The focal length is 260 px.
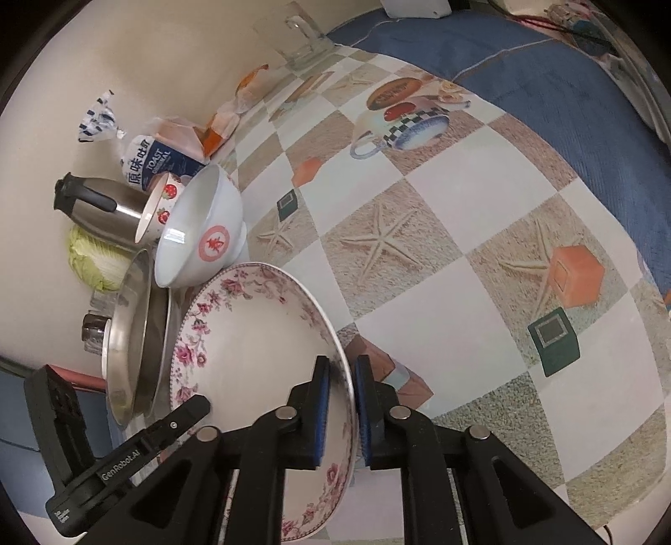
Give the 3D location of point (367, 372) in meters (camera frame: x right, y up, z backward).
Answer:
(0.011, -0.031, -0.100)

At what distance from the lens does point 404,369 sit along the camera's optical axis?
4.55 inches

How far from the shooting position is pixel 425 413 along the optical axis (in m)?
0.104

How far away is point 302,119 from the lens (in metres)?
0.222

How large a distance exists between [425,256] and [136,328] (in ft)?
1.247

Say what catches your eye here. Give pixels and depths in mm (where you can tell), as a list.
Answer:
- glass mug (302,37)
- smaller strawberry-patterned bowl (159,206): 252 mm
- steel kettle (100,206)
- red emblem (214,243): 163 mm
- toast bag (159,164): 304 mm
- cabbage (97,260)

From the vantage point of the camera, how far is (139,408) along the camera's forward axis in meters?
0.174

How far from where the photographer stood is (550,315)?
3.30 inches

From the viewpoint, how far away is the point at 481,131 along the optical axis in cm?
11.6

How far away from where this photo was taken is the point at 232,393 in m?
0.166

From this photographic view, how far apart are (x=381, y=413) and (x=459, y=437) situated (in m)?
0.027

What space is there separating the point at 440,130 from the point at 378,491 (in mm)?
214

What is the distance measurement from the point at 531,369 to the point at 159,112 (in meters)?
0.649

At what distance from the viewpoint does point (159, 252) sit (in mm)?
206

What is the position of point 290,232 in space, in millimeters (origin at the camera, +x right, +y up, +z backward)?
(-36, 46, -182)

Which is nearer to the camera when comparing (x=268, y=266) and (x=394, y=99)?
(x=268, y=266)

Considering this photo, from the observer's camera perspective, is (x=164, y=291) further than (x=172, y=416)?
Yes

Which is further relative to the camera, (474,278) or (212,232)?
(212,232)
